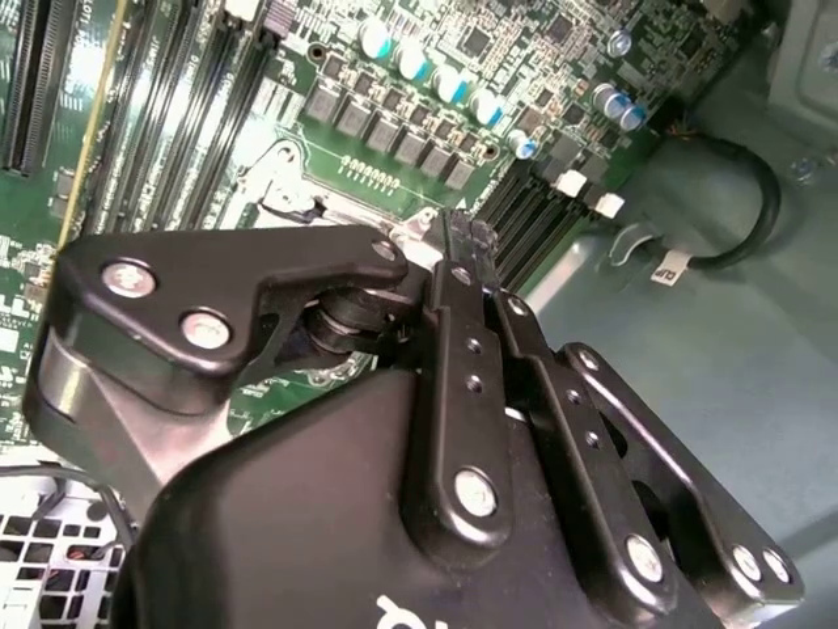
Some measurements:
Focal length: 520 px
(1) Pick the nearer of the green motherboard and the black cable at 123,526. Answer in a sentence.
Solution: For the green motherboard versus the black cable at 123,526, closer to the camera is the green motherboard.
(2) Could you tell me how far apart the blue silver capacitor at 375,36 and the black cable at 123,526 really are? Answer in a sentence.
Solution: The direct distance between the blue silver capacitor at 375,36 and the black cable at 123,526 works out to 8.9 in.
